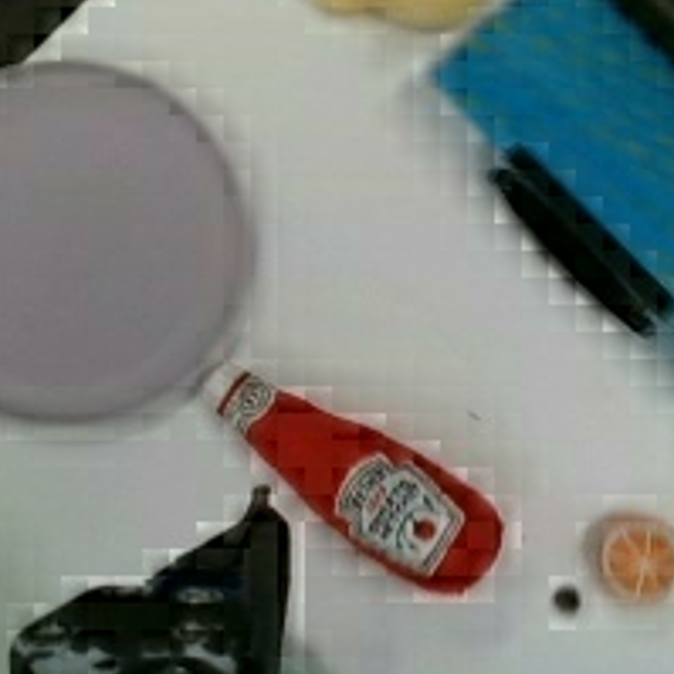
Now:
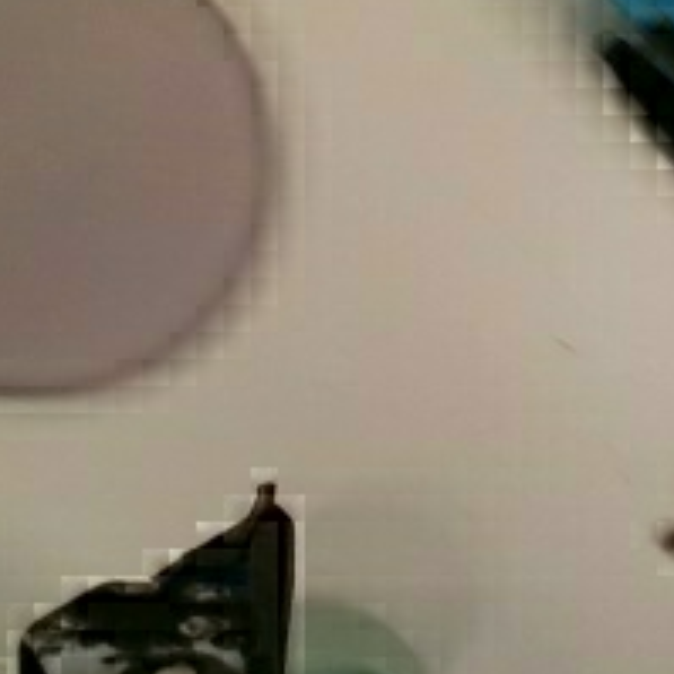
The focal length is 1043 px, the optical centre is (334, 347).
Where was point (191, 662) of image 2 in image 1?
on the gripper
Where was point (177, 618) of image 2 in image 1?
on the gripper
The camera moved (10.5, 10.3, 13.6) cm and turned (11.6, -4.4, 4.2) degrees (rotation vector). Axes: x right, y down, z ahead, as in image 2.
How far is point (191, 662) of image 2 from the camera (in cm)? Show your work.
Same point in image 1: it moves with the camera, so can't triangulate
Depth ≈ 10.5 cm
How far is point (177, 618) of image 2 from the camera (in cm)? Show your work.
Same point in image 1: it moves with the camera, so can't triangulate
Depth ≈ 11.9 cm
